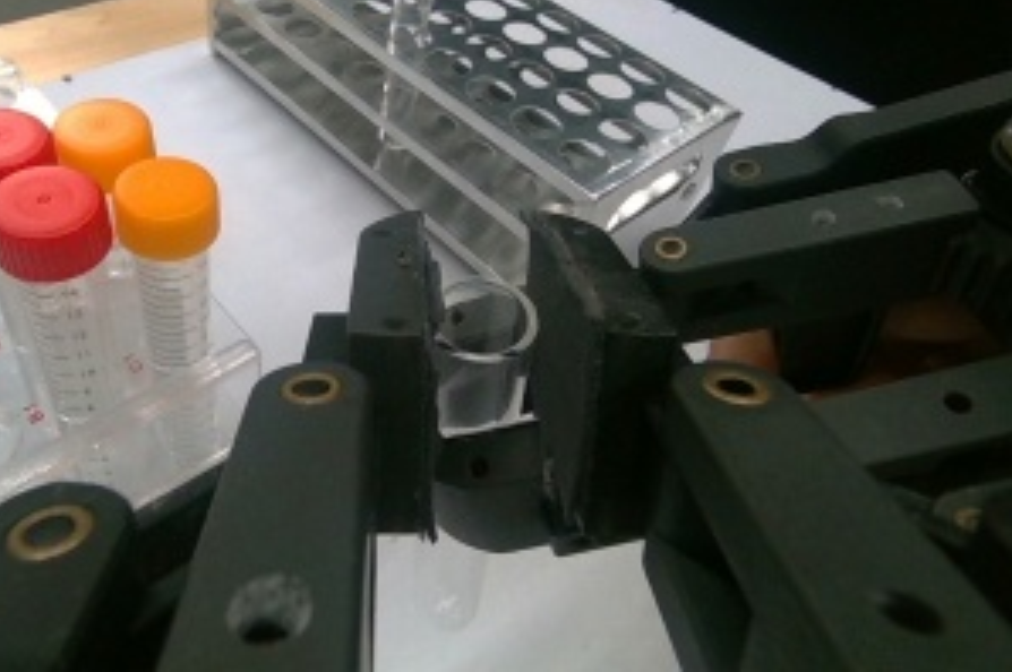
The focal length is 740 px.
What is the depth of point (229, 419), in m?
0.195
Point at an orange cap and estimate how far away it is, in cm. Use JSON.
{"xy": [168, 195], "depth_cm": 14.6}
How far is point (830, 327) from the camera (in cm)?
12.8
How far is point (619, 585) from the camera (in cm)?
22.8
